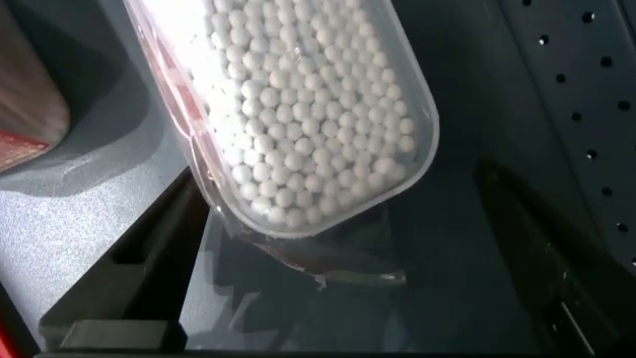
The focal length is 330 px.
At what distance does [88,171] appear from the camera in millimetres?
143

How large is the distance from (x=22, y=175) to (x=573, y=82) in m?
0.271

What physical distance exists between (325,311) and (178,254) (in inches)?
3.68

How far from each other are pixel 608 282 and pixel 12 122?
0.172 metres

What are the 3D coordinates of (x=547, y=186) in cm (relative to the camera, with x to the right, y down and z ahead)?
(13.7, 0.4, 20.5)

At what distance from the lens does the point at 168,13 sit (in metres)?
0.087

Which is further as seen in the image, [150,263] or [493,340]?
[493,340]

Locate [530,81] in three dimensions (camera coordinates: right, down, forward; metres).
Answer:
(0.127, -0.059, 0.205)

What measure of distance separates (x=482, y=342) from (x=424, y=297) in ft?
0.148

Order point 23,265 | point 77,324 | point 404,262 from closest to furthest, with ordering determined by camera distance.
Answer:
1. point 77,324
2. point 23,265
3. point 404,262

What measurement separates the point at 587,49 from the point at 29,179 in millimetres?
269

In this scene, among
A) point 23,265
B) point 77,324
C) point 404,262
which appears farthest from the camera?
point 404,262

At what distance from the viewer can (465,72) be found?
0.198 meters

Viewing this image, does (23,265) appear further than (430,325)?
No

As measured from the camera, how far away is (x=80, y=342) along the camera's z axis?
0.065m

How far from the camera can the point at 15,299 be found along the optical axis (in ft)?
0.448

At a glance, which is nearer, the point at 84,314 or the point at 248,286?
the point at 84,314

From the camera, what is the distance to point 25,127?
0.381 feet

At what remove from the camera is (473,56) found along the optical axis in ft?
0.656

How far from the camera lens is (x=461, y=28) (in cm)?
19.9

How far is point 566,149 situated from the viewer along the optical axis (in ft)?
0.666

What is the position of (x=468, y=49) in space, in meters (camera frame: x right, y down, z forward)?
(0.087, -0.076, 0.199)

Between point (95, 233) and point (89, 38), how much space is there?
8.5 centimetres
